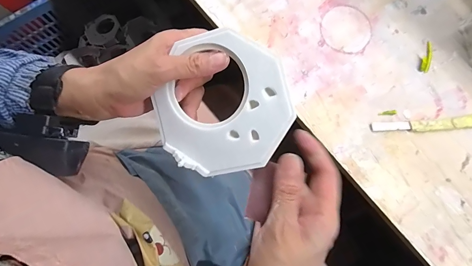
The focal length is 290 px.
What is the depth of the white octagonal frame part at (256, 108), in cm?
24.2
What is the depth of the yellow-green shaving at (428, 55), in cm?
35.7
